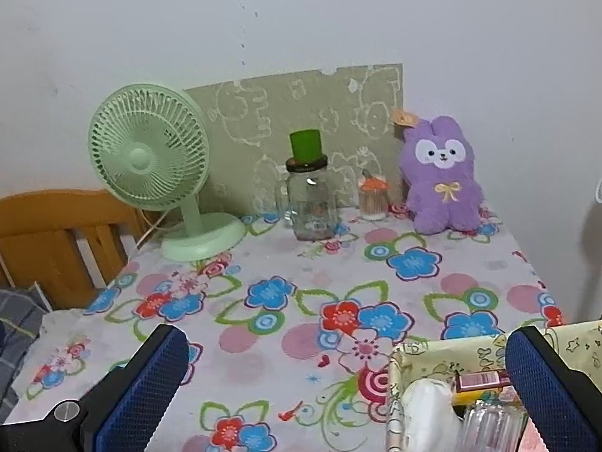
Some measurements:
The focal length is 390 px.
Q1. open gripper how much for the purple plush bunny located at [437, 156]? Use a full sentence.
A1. The estimated width of the purple plush bunny located at [437, 156] is 11.8 cm.

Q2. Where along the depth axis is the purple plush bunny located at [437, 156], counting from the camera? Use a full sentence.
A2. Along the camera's viewing axis, the purple plush bunny located at [437, 156] is 65.2 cm out.

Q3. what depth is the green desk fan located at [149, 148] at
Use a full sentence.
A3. The green desk fan located at [149, 148] lies at roughly 51.5 cm from the camera.

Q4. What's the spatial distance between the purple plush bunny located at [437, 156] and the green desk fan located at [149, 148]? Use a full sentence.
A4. Between the purple plush bunny located at [437, 156] and the green desk fan located at [149, 148], the distance is 47.2 cm.

